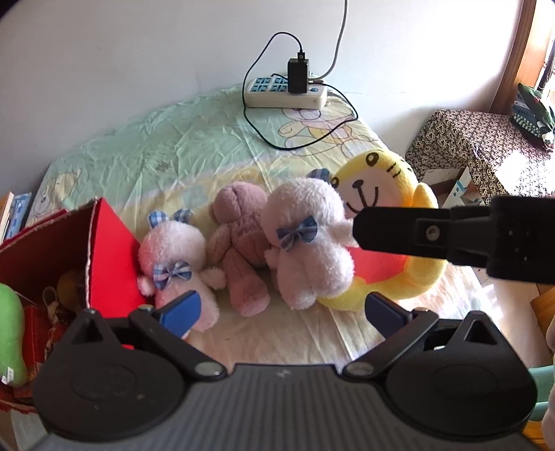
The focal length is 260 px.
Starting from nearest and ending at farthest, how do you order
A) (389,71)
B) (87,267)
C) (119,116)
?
(87,267)
(119,116)
(389,71)

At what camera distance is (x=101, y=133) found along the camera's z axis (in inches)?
19.73

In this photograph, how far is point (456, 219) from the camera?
0.227ft

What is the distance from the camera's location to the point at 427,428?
3.5 cm

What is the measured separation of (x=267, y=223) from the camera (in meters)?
0.239

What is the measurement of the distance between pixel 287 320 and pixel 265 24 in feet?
1.933

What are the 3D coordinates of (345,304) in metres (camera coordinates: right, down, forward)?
(0.054, 0.066, 0.223)

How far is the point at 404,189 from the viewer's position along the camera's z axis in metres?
0.234

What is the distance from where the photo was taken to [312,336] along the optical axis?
9.82 inches

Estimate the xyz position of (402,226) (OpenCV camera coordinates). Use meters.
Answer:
(0.041, -0.002, 0.086)

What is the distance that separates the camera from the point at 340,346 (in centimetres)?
24.1

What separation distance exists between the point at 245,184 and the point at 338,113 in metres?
0.289

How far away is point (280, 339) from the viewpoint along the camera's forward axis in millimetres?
249

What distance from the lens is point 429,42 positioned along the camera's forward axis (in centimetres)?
54.4

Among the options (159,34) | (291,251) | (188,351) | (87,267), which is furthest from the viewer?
(159,34)

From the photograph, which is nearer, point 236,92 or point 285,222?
point 285,222

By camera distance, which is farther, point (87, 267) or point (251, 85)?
point (251, 85)

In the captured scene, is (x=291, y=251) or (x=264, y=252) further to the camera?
(x=264, y=252)

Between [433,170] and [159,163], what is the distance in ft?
3.681

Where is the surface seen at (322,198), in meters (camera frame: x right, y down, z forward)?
(0.032, -0.028, 0.221)

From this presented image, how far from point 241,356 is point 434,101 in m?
0.986

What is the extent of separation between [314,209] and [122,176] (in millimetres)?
381

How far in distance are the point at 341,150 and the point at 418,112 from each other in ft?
2.027
